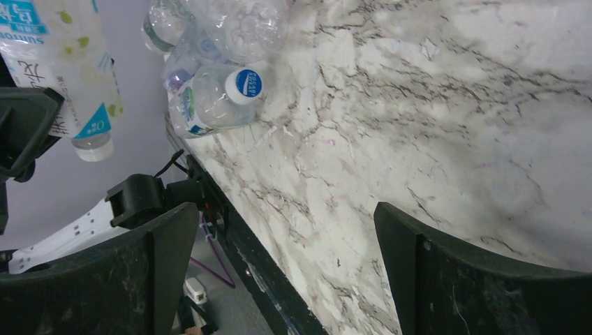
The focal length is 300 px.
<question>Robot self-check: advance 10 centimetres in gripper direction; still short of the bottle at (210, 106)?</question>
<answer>yep</answer>
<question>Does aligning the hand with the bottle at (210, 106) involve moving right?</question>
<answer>nope</answer>
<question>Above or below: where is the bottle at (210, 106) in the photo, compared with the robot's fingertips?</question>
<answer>above</answer>
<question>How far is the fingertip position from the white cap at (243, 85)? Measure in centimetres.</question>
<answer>15 centimetres</answer>
